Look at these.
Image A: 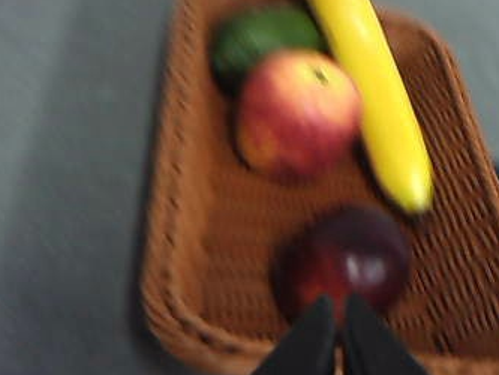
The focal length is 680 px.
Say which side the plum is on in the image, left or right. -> right
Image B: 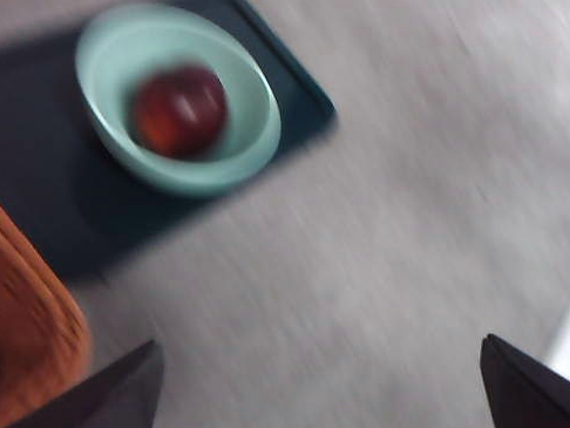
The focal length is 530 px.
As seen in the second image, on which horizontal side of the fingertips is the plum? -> left
